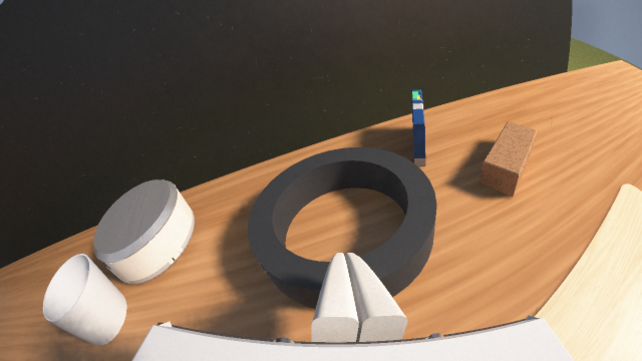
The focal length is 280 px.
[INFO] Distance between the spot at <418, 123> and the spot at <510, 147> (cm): 6.7
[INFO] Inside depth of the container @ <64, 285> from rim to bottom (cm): 3.7
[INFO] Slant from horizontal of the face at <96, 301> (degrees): 85
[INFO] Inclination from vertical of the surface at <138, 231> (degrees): 89
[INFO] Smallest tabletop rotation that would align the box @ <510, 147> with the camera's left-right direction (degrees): 43
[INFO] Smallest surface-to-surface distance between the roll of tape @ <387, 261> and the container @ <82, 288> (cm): 10.8
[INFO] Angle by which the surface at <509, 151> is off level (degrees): 0
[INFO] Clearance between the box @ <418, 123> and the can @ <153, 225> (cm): 17.0
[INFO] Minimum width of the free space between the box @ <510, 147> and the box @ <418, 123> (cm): 4.1
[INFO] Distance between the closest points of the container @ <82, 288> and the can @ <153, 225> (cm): 0.5
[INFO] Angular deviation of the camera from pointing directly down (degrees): 52
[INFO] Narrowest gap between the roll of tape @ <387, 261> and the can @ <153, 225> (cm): 5.9
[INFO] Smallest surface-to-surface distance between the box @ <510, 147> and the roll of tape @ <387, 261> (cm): 4.2
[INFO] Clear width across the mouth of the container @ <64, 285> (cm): 5.3
